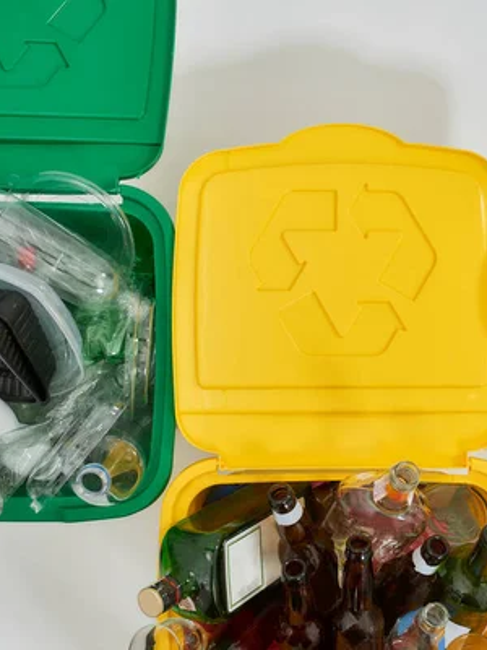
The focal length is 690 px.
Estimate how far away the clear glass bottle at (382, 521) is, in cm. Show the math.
Edge pixels: (375, 476), (375, 569)
Real size ≈ 10.9 cm
Size in the image = 569 - 476 = 93 px
Depth = focal length · real size / size in the image = 690 · 10.9 / 93 = 80.9 cm
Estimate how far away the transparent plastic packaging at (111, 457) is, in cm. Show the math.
Edge pixels: (148, 417), (77, 497)
Real size ≈ 14.1 cm
Size in the image = √((148 - 77)² + (497 - 417)²) = 107 px
Depth = focal length · real size / size in the image = 690 · 14.1 / 107 = 90.9 cm
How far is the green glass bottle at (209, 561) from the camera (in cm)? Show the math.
Edge pixels: (140, 610), (276, 522)
Real size ≈ 18.0 cm
Size in the image = √((276 - 140)² + (610 - 522)²) = 162 px
Depth = focal length · real size / size in the image = 690 · 18.0 / 162 = 76.7 cm
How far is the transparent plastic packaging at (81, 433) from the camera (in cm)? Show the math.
Edge pixels: (118, 379), (27, 493)
Real size ≈ 18.6 cm
Size in the image = √((118 - 27)² + (493 - 379)²) = 146 px
Depth = focal length · real size / size in the image = 690 · 18.6 / 146 = 87.9 cm
